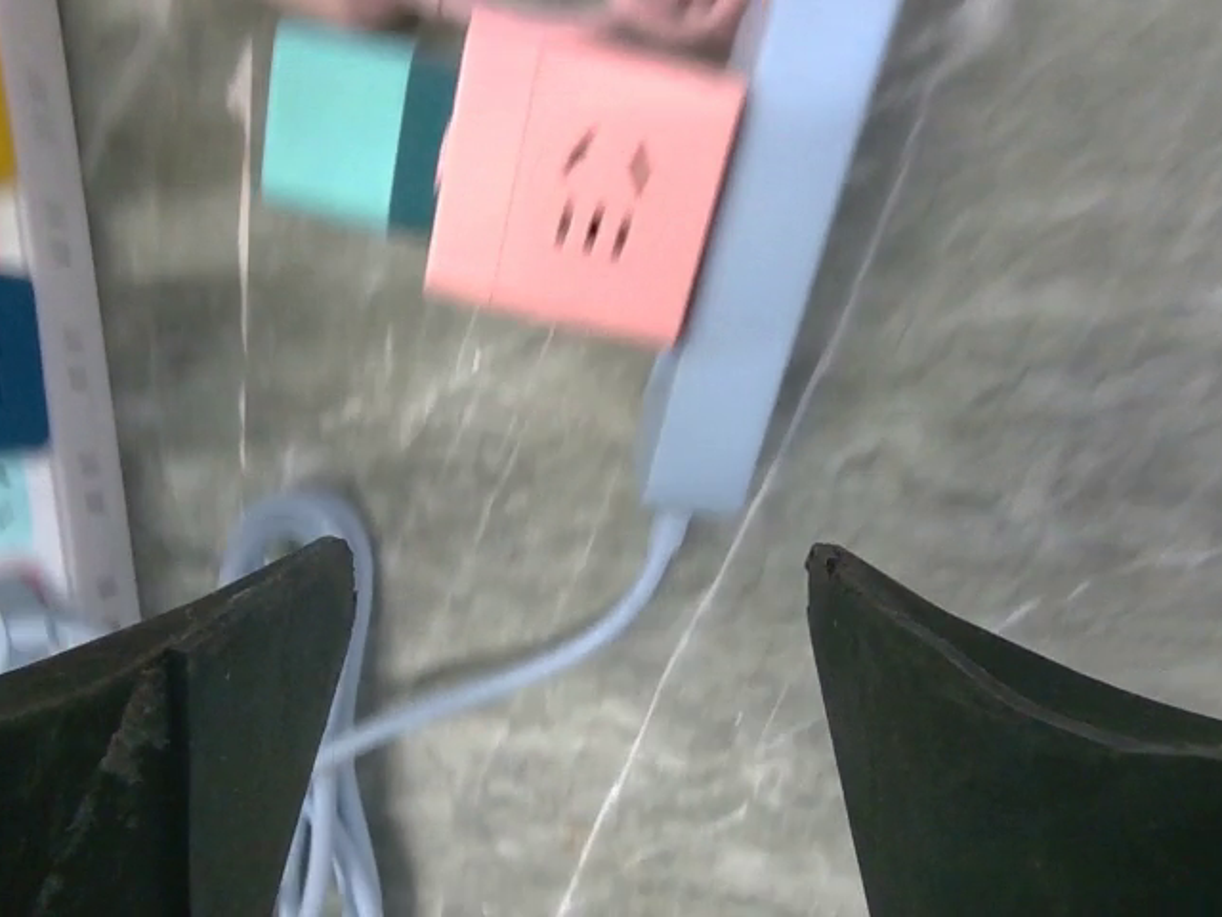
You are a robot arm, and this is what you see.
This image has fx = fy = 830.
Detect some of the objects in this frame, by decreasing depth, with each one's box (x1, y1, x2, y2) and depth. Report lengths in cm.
- teal block: [262, 21, 414, 227]; 19.2 cm
- pink cube: [426, 10, 747, 350]; 17.5 cm

